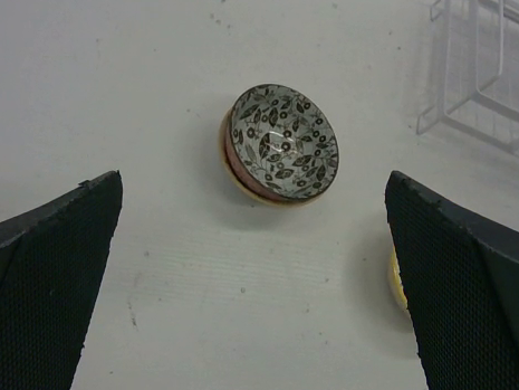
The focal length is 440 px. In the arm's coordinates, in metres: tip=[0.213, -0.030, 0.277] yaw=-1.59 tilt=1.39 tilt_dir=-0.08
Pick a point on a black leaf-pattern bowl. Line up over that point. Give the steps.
Black leaf-pattern bowl: at (282, 141)
Spot straight below the gripper: (160, 316)
Offset right in the image ≈ 0.103 m
Offset up in the image ≈ 0.171 m
Image right, in the arm's axes = (cos(yaw), sin(yaw)) = (cos(-1.59), sin(-1.59)) = (-0.019, -1.000)
Image up, in the arm's axes = (-sin(yaw), cos(yaw)) = (1.000, -0.019)
Move = offset right * image right + offset up * image up = 0.103 * (-0.019, -1.000) + 0.171 * (1.000, -0.019) = (0.169, -0.106) m
Target = tip + move = (0.213, -0.030) + (0.169, -0.106) = (0.382, -0.136) m
Distance to move = sqrt(0.169^2 + (-0.106)^2) = 0.199 m
Lined up already (within 0.02 m)? 0.199 >= 0.02, so no
